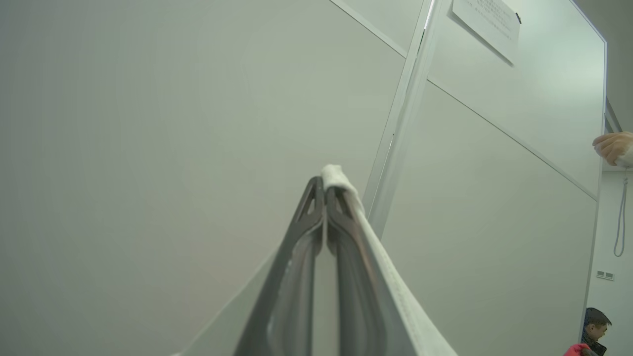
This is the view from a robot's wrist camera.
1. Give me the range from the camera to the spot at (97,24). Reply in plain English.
The spot at (97,24) sits about 0.348m away.
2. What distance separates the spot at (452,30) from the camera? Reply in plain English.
0.593m, roughly.
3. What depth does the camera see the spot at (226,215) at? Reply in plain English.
Roughly 0.419m.
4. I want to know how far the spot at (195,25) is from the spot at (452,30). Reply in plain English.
Straight line: 0.589m.
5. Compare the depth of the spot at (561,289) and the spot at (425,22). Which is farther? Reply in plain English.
That's the spot at (561,289).
